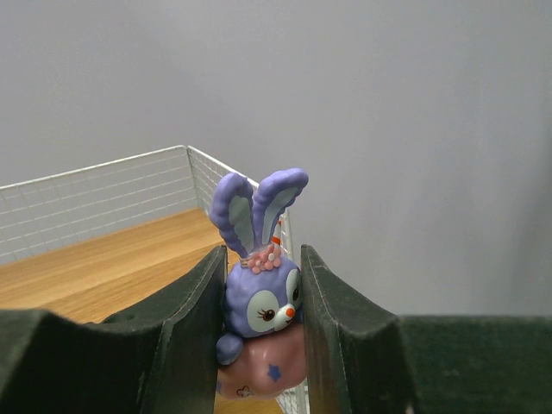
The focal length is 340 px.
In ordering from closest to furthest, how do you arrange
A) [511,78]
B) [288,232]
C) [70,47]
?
1. [288,232]
2. [70,47]
3. [511,78]

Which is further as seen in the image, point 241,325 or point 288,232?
point 288,232

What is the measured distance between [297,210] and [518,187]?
0.359 meters

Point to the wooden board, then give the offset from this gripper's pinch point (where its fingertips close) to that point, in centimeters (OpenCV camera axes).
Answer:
(103, 272), offset (-13.6, 3.1, 12.5)

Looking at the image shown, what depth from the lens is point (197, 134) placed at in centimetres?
49.9

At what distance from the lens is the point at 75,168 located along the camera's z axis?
1.663 feet

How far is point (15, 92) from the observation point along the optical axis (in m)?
0.458

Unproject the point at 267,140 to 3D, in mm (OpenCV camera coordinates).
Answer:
(-16, -105, 501)

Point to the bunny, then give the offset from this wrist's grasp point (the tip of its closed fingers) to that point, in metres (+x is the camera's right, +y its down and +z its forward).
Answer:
(259, 306), offset (0.000, 0.014, -0.033)

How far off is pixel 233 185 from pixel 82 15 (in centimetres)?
47.9

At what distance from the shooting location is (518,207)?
55.3 cm

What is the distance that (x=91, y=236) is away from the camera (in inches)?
13.28

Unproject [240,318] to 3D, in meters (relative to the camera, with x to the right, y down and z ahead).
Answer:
(-0.013, 0.037, 0.116)

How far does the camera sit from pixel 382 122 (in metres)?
0.488

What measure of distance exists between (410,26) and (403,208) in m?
0.262

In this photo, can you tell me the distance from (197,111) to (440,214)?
0.413m

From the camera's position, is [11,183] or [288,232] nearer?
[288,232]

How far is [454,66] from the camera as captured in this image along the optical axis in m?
0.472

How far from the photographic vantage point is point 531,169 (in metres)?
0.530
